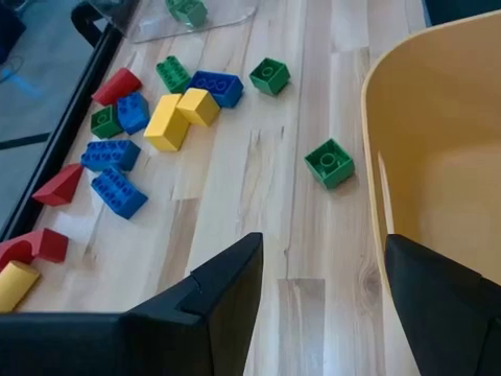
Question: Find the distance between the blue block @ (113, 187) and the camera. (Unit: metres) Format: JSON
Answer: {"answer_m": 0.361}

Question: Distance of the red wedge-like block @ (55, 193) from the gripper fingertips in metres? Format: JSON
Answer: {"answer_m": 0.398}

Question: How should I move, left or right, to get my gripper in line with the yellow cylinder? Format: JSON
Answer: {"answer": "left"}

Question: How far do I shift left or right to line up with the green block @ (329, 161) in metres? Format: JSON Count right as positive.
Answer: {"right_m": 0.018}

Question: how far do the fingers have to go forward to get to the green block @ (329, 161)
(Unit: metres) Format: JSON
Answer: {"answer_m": 0.195}

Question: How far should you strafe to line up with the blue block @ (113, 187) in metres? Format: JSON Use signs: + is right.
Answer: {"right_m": -0.208}

